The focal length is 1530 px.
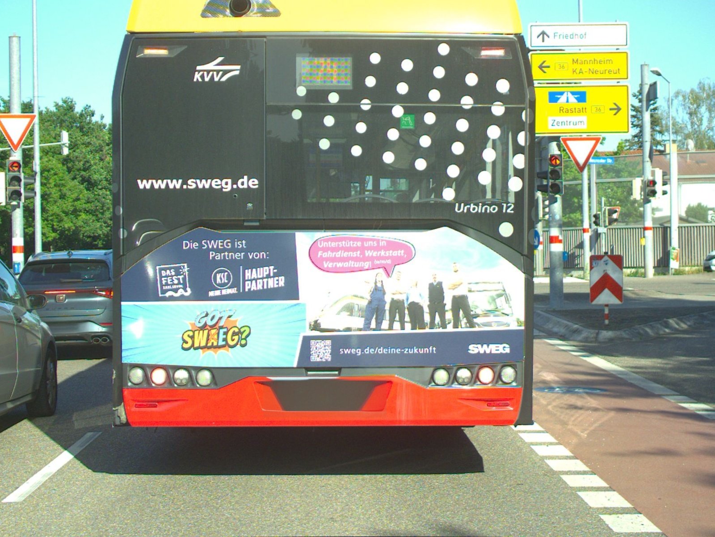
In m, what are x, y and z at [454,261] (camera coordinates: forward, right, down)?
(9.04, 0.57, -0.04)

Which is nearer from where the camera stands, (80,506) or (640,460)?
(80,506)

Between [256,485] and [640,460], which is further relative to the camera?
[640,460]

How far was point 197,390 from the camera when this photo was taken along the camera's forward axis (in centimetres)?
911

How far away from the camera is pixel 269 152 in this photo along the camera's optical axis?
9.04m

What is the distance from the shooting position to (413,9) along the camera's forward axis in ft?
29.8

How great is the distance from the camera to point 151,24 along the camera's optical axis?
913 cm

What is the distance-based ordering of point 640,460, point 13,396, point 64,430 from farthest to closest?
1. point 64,430
2. point 13,396
3. point 640,460

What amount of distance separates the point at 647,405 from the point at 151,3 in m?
7.03

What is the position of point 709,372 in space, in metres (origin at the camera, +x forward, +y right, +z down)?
(17.67, 4.07, 1.20)

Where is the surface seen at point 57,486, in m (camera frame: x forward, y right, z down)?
(9.64, -1.88, 1.36)

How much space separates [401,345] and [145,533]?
197 cm

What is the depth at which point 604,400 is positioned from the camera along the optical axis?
1469 cm

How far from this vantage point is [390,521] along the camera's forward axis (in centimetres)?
842

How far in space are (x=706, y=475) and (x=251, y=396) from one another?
311 centimetres

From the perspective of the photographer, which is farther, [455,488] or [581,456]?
[581,456]

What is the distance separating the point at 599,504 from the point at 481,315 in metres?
1.29

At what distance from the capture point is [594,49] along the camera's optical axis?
30.7m

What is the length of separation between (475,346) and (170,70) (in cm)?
242

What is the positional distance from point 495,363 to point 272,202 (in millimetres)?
1621

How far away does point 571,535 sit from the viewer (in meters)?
7.84

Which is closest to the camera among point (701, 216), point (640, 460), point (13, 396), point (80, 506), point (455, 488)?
point (80, 506)

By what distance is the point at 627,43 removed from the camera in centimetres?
3062
